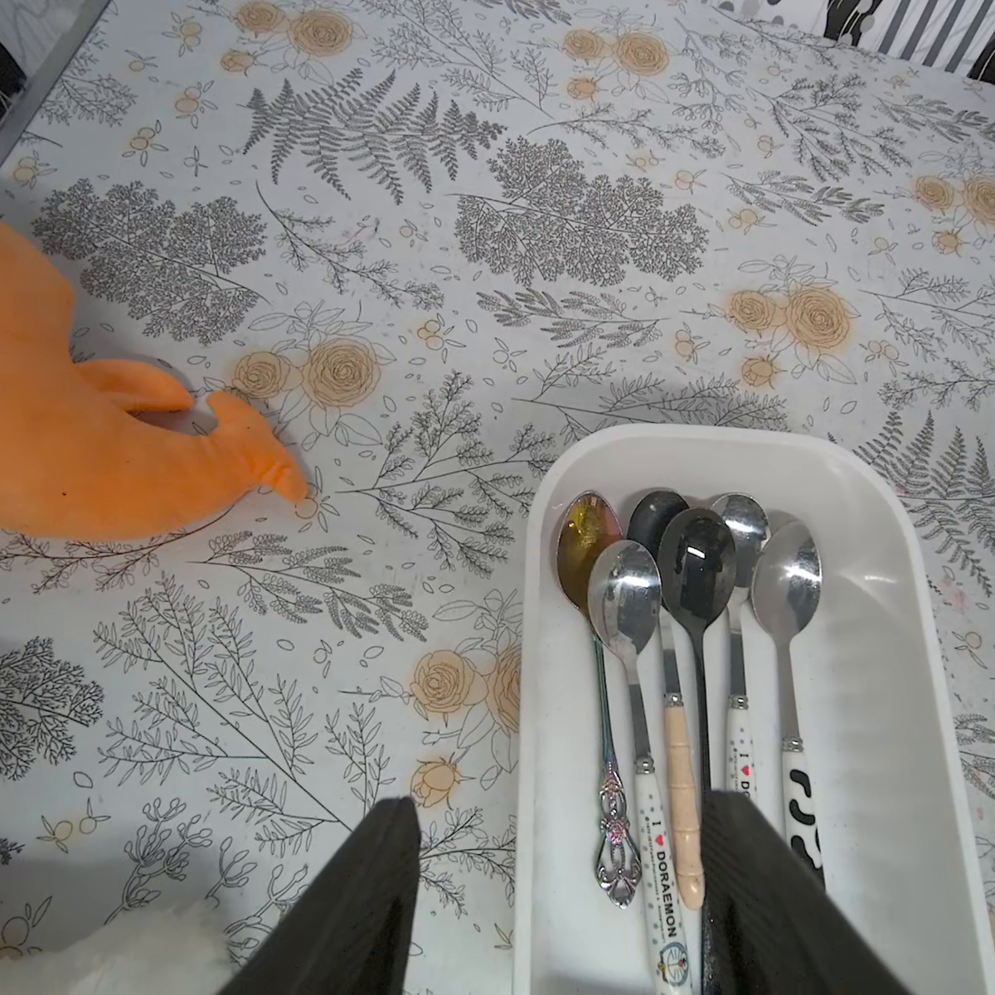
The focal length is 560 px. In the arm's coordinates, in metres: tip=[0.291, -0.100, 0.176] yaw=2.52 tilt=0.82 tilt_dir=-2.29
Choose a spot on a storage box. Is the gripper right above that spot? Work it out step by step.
Storage box: at (868, 689)
Spot straight below the gripper: (520, 768)
Gap right in the image ~ 0.161 m
Gap up in the image ~ 0.026 m
Image right, in the arm's axes = (cos(yaw), sin(yaw)) = (cos(2.52), sin(2.52)) = (-0.813, 0.582)
Image up, in the arm's axes = (-sin(yaw), cos(yaw)) = (-0.582, -0.813)
Move = gap right * image right + gap up * image up = 0.161 * (-0.813, 0.582) + 0.026 * (-0.582, -0.813) = (-0.146, 0.073) m
Goal = tip + move = (0.291, -0.100) + (-0.146, 0.073) = (0.145, -0.027) m
Length of the move = sqrt((-0.146)**2 + 0.073**2) = 0.163 m
Lined up (within 0.02 m)? 0.163 >= 0.02, so no
